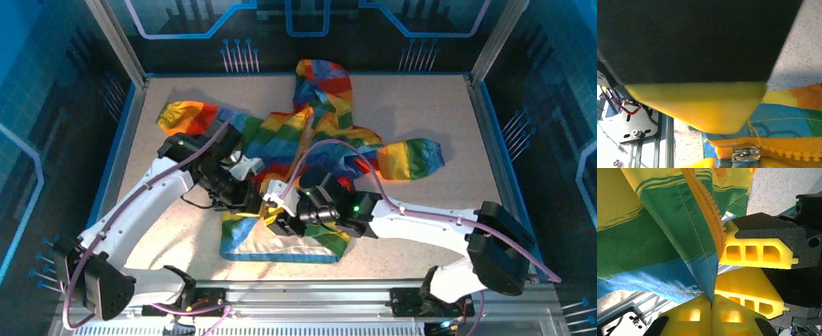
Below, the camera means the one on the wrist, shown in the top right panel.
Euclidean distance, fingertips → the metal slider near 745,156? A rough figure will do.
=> 2 cm.
